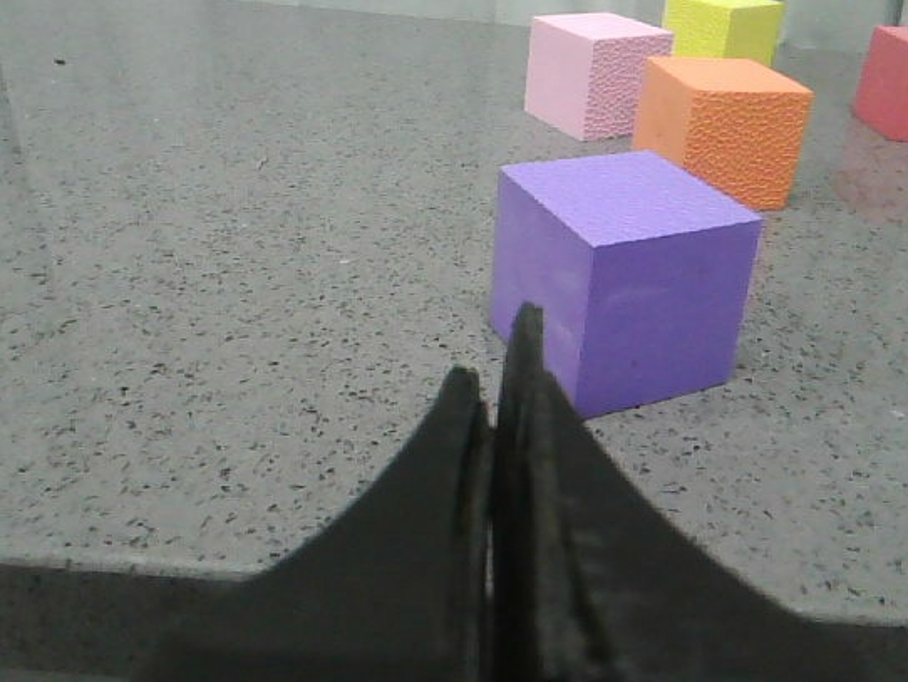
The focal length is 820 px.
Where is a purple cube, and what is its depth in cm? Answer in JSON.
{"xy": [625, 275], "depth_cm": 22.6}
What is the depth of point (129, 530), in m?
0.194
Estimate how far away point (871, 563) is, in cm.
20.2
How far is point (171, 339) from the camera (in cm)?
26.5
